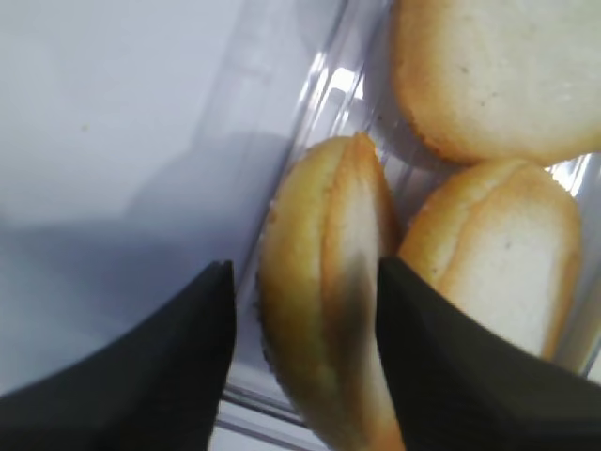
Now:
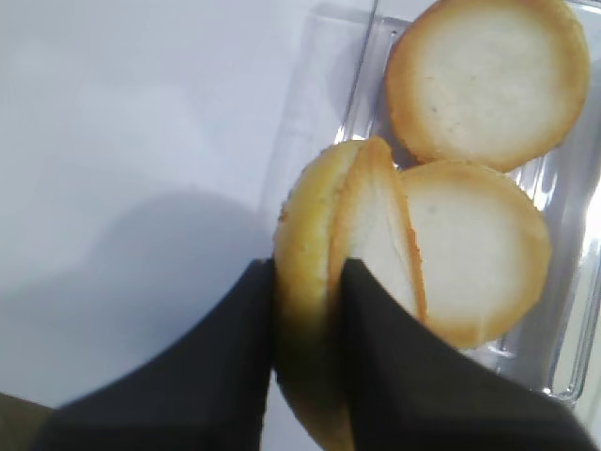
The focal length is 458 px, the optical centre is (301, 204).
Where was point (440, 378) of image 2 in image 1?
on the gripper
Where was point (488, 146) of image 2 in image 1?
[531, 132]
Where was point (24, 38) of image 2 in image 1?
out of view
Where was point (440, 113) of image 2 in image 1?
[473, 75]
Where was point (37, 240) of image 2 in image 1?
out of view
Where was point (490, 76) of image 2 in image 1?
[557, 28]
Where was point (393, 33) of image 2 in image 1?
out of view
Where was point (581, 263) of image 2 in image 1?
out of view
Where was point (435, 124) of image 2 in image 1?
[461, 92]
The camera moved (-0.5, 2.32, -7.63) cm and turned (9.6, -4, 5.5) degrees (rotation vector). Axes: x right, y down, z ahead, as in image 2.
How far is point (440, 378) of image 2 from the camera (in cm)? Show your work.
Match in image 1: it moves with the camera, so can't triangulate
Estimated depth ≈ 6.4 cm
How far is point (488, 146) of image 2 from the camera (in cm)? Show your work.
Match in image 1: (531, 132)
Lens distortion: small
With the camera's turn undone = (531, 132) rotated by (-9.6, 4, -5.5) degrees = (564, 184)
Disparity in x = 564 − 488 = 76 px
Pixels from centre = 564 − 301 = 263 px
Depth = (focal length × move right − pixels from centre × move ahead) ÷ disparity = (458 × (-0.5) − 263 × (-7.63)) ÷ 76 = (-229 − (-2006.69)) ÷ 76 = 1777.69 ÷ 76 = 23.4 cm
